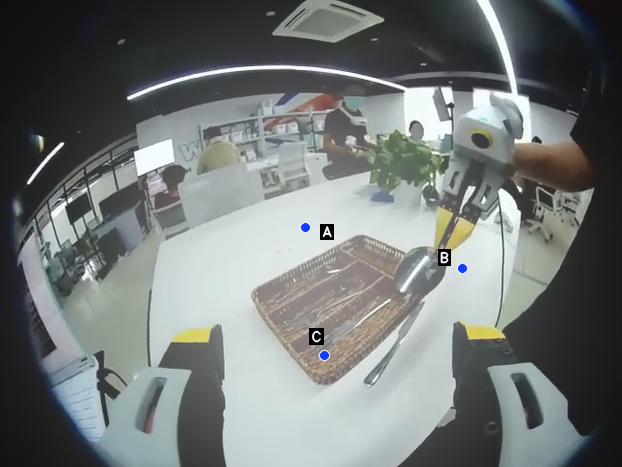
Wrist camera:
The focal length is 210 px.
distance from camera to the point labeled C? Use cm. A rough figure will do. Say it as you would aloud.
thirty-two centimetres
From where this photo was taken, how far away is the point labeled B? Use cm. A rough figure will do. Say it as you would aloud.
forty-eight centimetres
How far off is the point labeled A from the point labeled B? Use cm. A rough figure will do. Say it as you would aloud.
fifty-six centimetres
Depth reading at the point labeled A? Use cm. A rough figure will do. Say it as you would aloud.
seventy-eight centimetres
